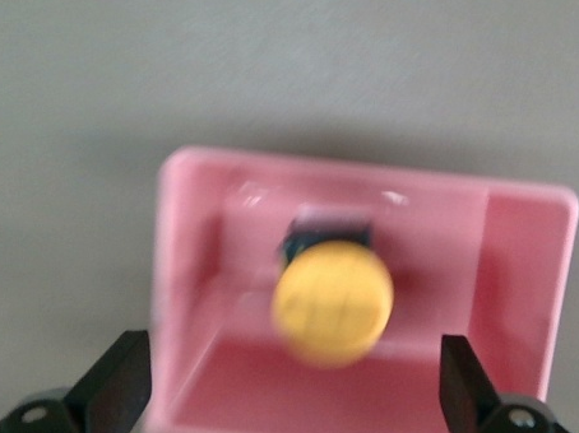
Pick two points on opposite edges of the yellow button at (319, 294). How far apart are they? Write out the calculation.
Physical size ≈ 3.9 cm
Opposite edges: (283, 272), (381, 333)
Apparent size = √((381 - 283)² + (333 - 272)²) = 115 px
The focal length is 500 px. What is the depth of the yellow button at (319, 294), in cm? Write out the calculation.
Distance from the camera = focal length · physical size / apparent size = 500 · 3.9 / 115 = 17.0 cm
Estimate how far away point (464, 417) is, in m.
0.12
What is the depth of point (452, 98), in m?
0.24
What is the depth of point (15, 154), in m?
0.24
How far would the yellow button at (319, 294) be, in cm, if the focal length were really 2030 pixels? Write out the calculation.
Distance from the camera = focal length · physical size / apparent size = 2030 · 3.9 / 115 = 68.8 cm
